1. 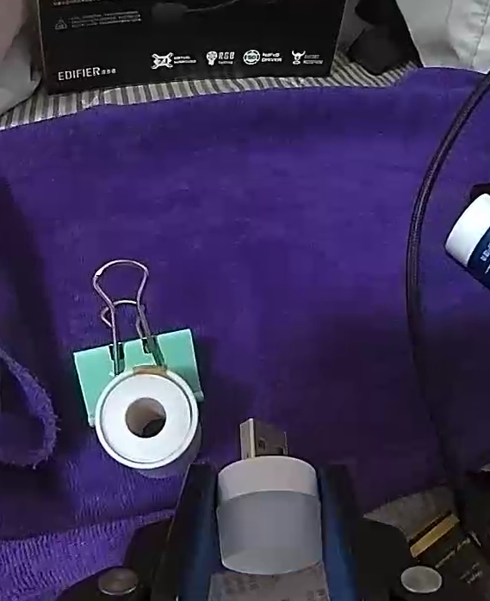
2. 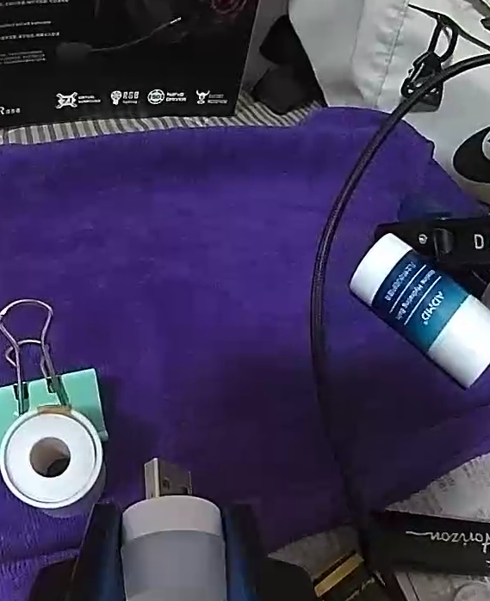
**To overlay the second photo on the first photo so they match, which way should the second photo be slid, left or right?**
Right.

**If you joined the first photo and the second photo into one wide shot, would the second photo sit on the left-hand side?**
No.

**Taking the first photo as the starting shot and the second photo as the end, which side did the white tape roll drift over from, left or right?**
Right.

